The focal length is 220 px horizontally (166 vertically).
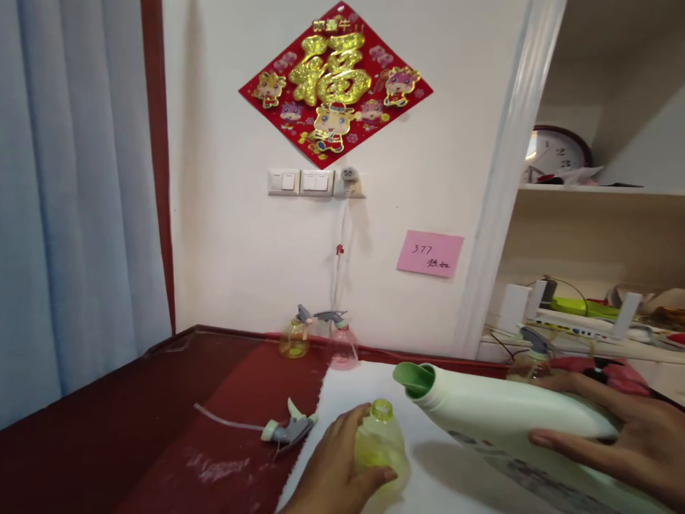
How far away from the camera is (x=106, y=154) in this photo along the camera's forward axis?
0.411m

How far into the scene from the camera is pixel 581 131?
1164 millimetres

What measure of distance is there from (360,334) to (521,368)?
0.372 meters

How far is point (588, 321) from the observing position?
71.5cm

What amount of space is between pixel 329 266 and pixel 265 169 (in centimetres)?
37.0

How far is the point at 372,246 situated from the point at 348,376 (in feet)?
1.355

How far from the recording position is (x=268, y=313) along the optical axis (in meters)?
0.653

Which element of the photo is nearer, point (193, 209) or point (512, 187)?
point (512, 187)

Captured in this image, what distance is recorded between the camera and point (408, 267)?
587 millimetres

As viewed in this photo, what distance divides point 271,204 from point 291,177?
0.102 metres

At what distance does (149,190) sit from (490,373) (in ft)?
3.366

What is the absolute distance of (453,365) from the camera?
59.9 cm

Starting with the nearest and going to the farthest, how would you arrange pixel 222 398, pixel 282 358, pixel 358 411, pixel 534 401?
pixel 534 401, pixel 358 411, pixel 222 398, pixel 282 358

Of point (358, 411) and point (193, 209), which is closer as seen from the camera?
point (358, 411)

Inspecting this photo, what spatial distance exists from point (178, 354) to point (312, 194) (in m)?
0.650

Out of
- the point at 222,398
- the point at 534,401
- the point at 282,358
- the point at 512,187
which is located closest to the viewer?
the point at 534,401

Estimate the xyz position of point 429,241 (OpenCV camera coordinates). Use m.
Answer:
(0.219, -0.052, 0.569)

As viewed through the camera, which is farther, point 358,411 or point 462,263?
point 462,263

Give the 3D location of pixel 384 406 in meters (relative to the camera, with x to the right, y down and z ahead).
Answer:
(0.057, 0.264, 0.305)

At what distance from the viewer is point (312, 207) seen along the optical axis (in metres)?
0.575

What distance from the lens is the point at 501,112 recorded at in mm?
490

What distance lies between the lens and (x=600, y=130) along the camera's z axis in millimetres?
760

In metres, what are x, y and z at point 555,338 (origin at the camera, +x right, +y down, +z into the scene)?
(0.609, 0.306, 0.654)
